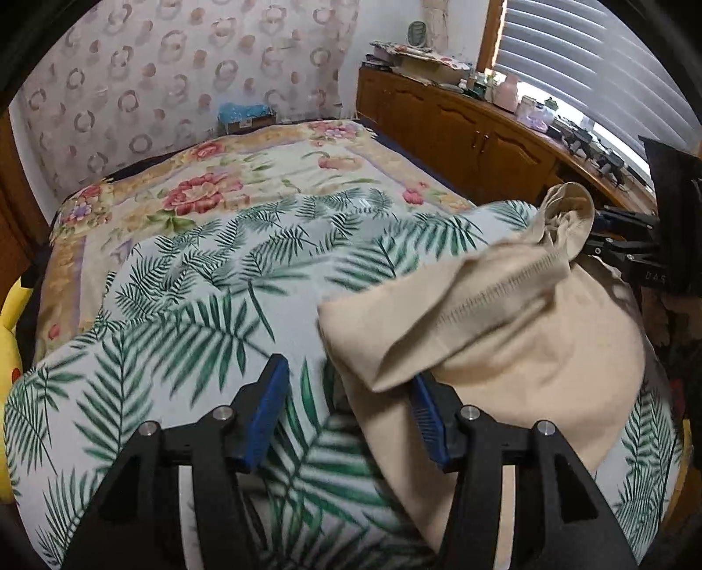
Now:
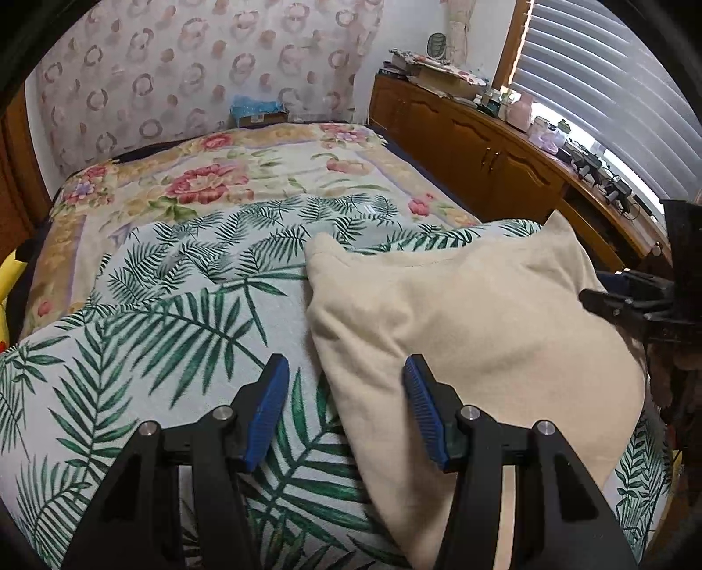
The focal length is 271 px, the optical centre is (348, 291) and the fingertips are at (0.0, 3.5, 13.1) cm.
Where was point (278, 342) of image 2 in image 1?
[285, 338]
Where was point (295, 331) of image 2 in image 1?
[301, 326]
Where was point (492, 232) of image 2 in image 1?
[484, 218]
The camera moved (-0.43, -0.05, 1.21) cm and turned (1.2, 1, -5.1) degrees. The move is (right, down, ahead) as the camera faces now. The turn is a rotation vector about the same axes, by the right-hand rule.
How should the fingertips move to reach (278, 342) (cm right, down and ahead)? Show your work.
Match in image 1: (285, 338)
Lens distortion: small
With the camera's turn undone = (285, 338) rotated by (-1.2, -1, 5.1) degrees = (276, 338)
Shift in y = 338 - 342 = -4 px, too small to triangulate
Estimated depth ≈ 13.8 cm
Right of the camera ≈ -3.7 cm
Down from the camera ≈ 2.7 cm
Offset = (right, down, depth) - fingertips = (-3.7, 2.7, 13.8) - (0.0, 3.5, 13.1) = (-3.7, -0.8, 0.7) cm
Between the fingers? maybe
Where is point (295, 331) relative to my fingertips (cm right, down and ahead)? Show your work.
Match in image 1: (301, 326)
Lens distortion: small
With the camera's turn undone = (301, 326) rotated by (-1.2, -1, 5.1) degrees = (293, 327)
Shift in y = 327 - 331 = -4 px, too small to triangulate
Estimated depth ≈ 14.4 cm
Right of the camera = (x - centre x) · depth / focal length = (295 - 348) · 14.4 / 271 = -2.8 cm
Down from the camera = (y - centre y) · depth / focal length = (331 - 291) · 14.4 / 271 = 2.1 cm
Offset = (right, down, depth) - fingertips = (-2.8, 2.1, 14.4) - (0.0, 3.5, 13.1) = (-2.8, -1.4, 1.3) cm
Between the fingers? no
